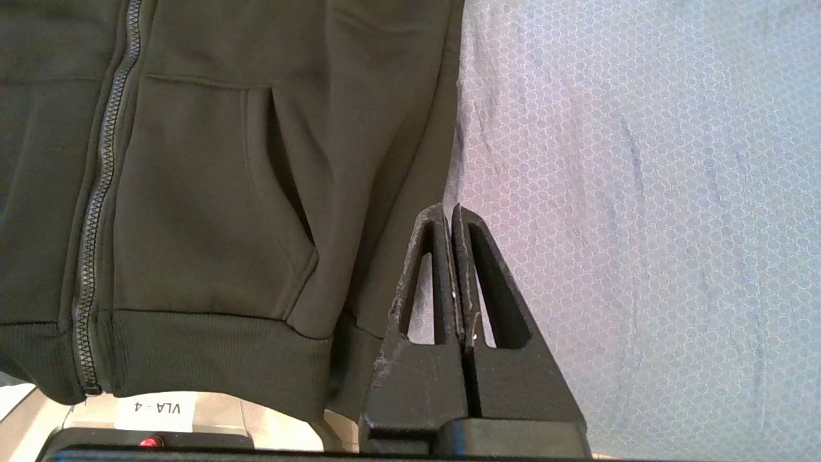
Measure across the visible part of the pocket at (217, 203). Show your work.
Physical size ~ 15.2 cm
Edge pixels: (210, 312), (225, 88)
Size in pixels = sqrt((225 - 210)**2 + (312 - 88)**2) = 225 px
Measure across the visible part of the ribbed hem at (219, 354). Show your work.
Physical size ~ 5.1 cm
Edge pixels: (215, 391), (225, 315)
Size in pixels = sqrt((225 - 215)**2 + (391 - 315)**2) = 77 px
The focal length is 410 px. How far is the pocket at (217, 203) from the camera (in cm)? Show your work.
Distance from the camera = focal length * physical size / size in pixels = 410 * 15.2 / 225 = 27.7 cm
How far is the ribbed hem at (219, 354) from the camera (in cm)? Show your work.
Distance from the camera = focal length * physical size / size in pixels = 410 * 5.1 / 77 = 27.2 cm
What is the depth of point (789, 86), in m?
0.281
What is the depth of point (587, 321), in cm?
25.7
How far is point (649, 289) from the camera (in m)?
0.259
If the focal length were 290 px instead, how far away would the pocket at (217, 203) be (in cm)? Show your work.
Distance from the camera = focal length * physical size / size in pixels = 290 * 15.2 / 225 = 19.6 cm
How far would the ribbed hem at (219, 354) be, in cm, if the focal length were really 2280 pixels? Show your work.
Distance from the camera = focal length * physical size / size in pixels = 2280 * 5.1 / 77 = 151.0 cm
